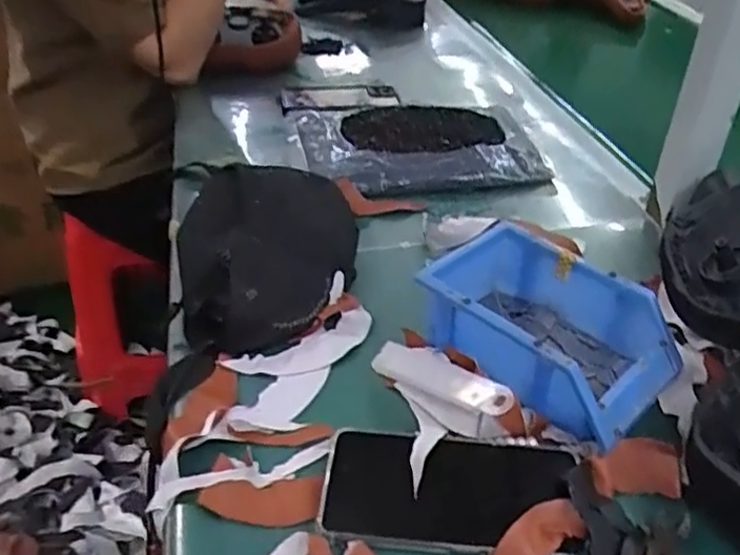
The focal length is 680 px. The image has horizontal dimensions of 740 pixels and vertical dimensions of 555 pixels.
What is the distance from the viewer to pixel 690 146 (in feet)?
2.214

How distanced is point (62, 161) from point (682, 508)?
0.983 metres

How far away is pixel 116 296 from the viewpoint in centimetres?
148.1

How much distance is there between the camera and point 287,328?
56.7cm

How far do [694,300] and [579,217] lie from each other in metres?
0.289

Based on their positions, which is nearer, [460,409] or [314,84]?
[460,409]

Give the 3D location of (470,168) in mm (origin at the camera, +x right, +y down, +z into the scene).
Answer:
(119, -129, 799)

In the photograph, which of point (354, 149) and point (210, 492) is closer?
point (210, 492)

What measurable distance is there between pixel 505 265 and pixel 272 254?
0.196 m

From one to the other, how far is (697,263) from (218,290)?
38.1 cm

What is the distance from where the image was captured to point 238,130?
95.3cm

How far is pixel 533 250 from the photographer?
56.4 centimetres

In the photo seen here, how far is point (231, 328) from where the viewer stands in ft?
1.808

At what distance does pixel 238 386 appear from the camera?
0.532 meters

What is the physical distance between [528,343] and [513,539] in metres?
0.127

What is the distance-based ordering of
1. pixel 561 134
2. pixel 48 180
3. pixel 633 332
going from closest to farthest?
pixel 633 332
pixel 561 134
pixel 48 180

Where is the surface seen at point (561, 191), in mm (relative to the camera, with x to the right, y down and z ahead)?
(231, -103, 805)

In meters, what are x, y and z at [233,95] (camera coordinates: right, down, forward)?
(-0.199, -0.267, 1.011)

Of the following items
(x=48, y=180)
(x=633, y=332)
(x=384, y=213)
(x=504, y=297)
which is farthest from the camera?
(x=48, y=180)

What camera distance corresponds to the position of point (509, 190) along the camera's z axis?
0.795m

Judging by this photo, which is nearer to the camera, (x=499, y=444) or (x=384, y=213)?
(x=499, y=444)

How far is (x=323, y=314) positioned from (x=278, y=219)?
0.125 m

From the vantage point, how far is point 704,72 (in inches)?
24.61
